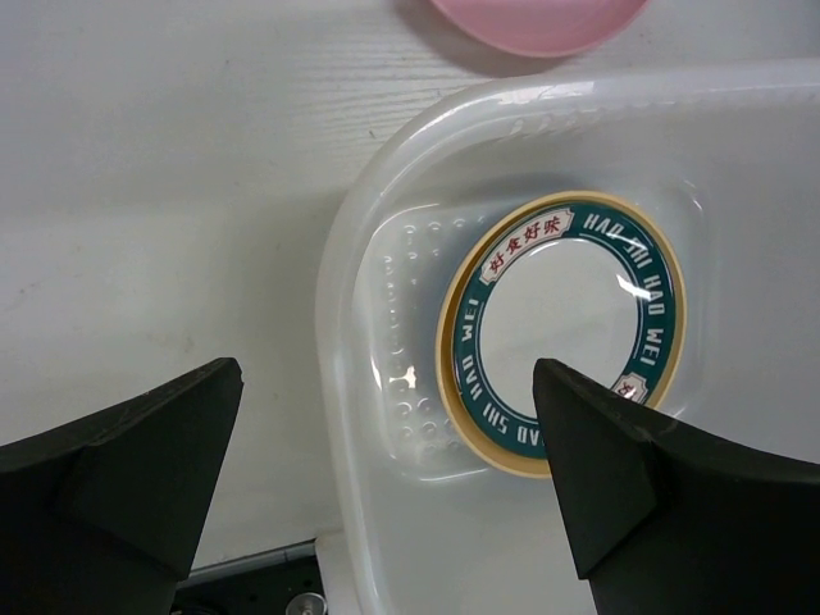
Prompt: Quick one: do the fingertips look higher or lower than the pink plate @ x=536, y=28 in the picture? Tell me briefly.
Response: In the picture, the fingertips appear lower than the pink plate @ x=536, y=28.

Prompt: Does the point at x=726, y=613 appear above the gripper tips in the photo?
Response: No.

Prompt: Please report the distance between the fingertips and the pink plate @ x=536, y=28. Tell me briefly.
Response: The pink plate @ x=536, y=28 lies roughly 27.7cm from the fingertips.

